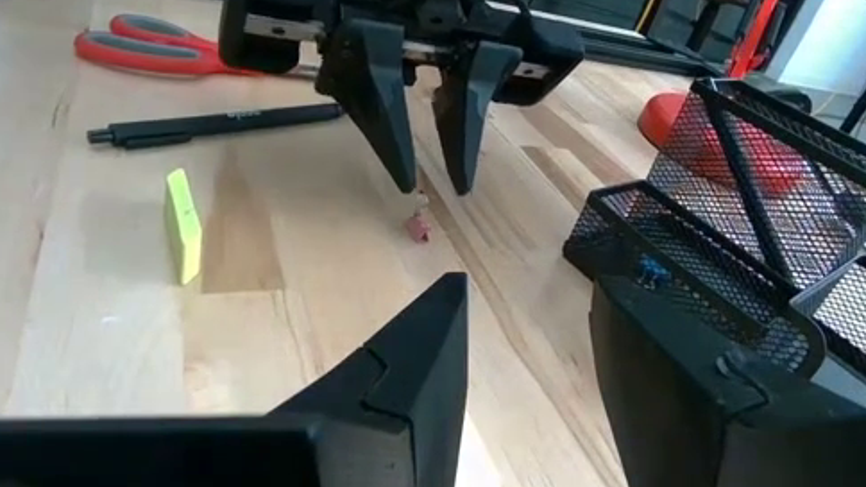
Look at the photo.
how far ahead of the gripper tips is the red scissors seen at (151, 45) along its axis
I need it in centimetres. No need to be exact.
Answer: 26cm
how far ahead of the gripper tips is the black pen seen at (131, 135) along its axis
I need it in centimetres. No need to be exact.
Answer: 17cm
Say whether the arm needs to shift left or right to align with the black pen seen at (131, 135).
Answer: left
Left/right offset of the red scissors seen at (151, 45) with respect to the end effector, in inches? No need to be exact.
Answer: 8in to the left
